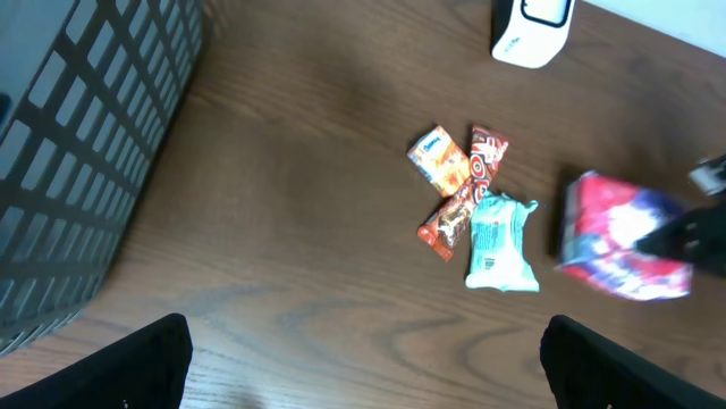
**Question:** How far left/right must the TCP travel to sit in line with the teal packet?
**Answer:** About 0.159 m right.

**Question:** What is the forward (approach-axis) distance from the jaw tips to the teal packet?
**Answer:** Approx. 0.283 m.

